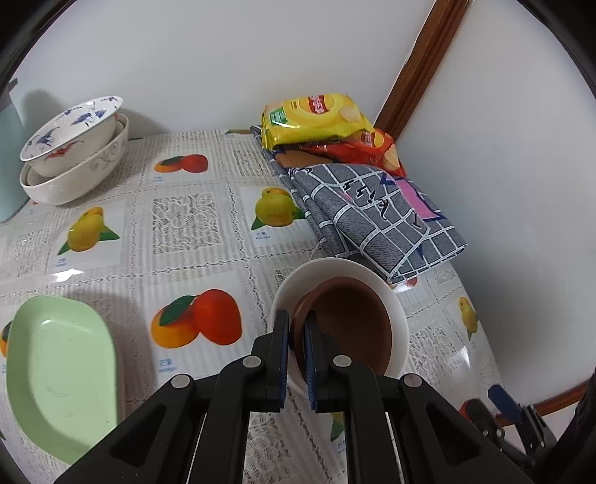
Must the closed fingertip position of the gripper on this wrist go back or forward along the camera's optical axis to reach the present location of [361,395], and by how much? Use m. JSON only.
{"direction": "back", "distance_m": 0.071}

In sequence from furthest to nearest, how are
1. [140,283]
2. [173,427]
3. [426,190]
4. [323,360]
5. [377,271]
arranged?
[426,190]
[377,271]
[140,283]
[323,360]
[173,427]

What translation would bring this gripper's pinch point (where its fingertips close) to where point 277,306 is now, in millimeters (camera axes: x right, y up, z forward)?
(-11, 2, 25)

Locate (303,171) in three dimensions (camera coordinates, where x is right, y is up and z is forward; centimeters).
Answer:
(1.1, 11.4, 28.1)

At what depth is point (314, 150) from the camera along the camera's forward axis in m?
0.37

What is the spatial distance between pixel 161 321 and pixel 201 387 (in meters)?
0.14

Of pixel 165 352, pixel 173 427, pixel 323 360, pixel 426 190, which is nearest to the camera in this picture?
pixel 173 427

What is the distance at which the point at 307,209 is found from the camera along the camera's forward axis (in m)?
0.29

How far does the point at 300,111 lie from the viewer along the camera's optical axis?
12.66 inches

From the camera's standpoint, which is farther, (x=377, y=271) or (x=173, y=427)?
(x=377, y=271)

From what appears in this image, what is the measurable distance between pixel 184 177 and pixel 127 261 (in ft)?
0.48

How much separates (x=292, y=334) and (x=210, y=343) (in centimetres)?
10.7

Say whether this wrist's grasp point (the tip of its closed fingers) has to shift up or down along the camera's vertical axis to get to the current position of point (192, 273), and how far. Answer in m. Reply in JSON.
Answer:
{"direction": "up", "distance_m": 0.020}

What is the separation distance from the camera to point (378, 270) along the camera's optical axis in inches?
8.93

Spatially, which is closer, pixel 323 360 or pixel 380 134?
pixel 323 360

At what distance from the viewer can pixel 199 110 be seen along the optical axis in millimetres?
335

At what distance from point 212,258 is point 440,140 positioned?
545mm

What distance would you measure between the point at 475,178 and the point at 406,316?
1.188 ft

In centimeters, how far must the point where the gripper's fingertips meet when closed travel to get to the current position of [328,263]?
7.4

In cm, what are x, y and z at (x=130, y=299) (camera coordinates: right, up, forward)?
(-15.4, -3.8, 17.3)

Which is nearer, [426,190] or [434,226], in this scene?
[434,226]

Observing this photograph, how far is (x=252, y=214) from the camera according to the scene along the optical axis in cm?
27.3

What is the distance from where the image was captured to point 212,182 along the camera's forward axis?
0.28 metres

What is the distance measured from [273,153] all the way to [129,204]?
236mm

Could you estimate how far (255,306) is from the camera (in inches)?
8.30

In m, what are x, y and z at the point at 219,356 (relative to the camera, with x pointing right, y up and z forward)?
(-0.063, -0.083, 0.176)

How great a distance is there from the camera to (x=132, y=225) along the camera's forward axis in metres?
0.21
